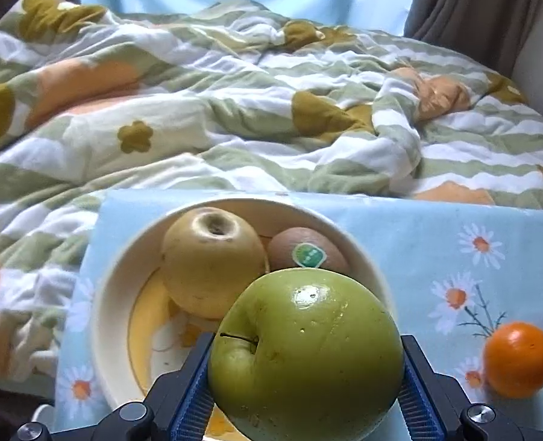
Estimate how far from the lens pixel 464,281 is. Round it. Write numbers in words.
twenty-nine centimetres
please estimate depth for pixel 69,29
Round it. Write numbers in words.
seventy-two centimetres
Can you tell how much farther the camera is from pixel 229,71 than from pixel 384,331? Round it. Write numbers in words.
seventy centimetres
Can you estimate how far pixel 343,30 is from pixel 464,281? Round it. Write numbers in words.
one hundred two centimetres
Between pixel 432,296 and pixel 200,403, which is nearer the lens?
pixel 200,403
I'd like the distance from the camera to pixel 343,30. Round it. Write numbers in words.
one hundred six centimetres
Tell me how far it is between pixel 69,29 and pixel 200,403. Round it. Write numbers in words.
ninety-four centimetres
